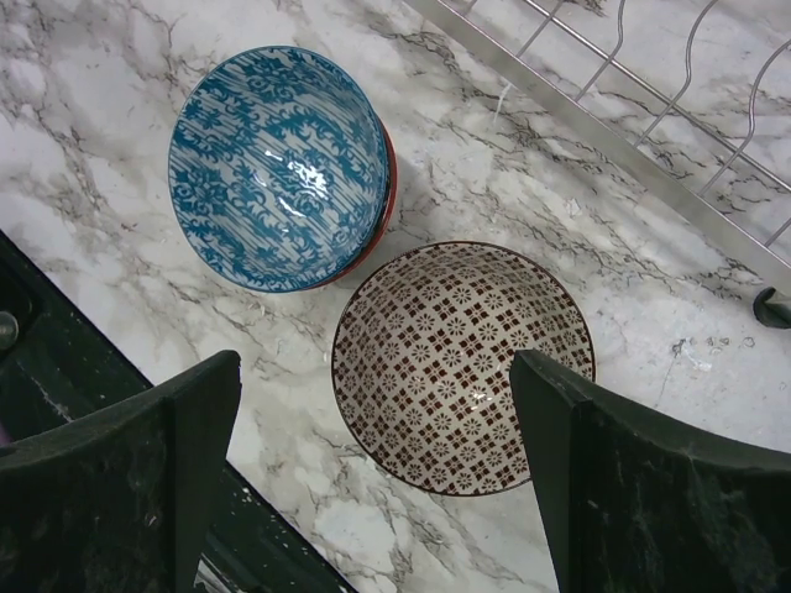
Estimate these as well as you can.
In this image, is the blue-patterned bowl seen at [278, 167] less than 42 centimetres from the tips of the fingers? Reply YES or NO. YES
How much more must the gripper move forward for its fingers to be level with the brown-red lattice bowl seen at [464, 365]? 58 millimetres
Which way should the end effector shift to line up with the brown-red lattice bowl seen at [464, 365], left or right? Right
